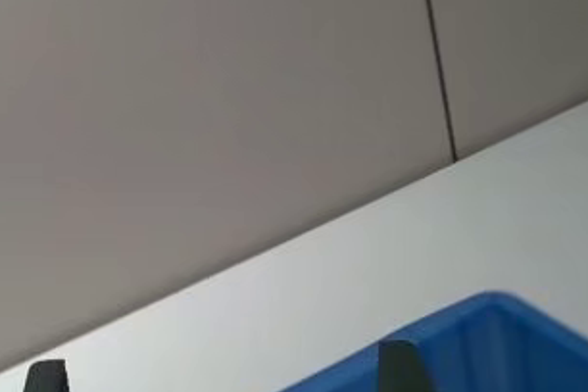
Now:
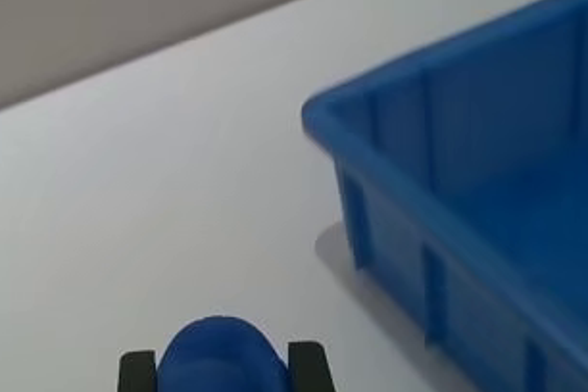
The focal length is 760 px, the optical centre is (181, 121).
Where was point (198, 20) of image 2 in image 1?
[134, 295]
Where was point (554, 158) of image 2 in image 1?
out of view
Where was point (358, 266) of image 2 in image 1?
out of view
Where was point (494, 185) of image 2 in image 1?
out of view
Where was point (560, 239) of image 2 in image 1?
out of view
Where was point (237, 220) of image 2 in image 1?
out of view
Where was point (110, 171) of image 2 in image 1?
out of view
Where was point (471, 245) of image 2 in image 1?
out of view
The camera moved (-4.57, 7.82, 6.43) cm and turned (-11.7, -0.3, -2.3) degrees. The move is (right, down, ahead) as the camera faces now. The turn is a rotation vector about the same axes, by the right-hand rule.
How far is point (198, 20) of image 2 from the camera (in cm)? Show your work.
Match in image 1: (134, 295)
Lens distortion: small
Without the rotation = (134, 295) rotated by (11.7, 0.3, 2.3) degrees = (135, 135)
Disparity in y = 135 - 20 = 115 px
Pixels from centre = 135 - 121 = 14 px
Depth = (focal length * move down - pixels from centre * move ahead) / disparity = (760 * 7.82 - 14 * 6.43) / 115 = (5943.2 - 90.02) / 115 = 5853.18 / 115 = 50.9 cm
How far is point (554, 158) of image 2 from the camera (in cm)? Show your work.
Match in image 1: out of view, so can't triangulate
Depth: about 31.6 cm
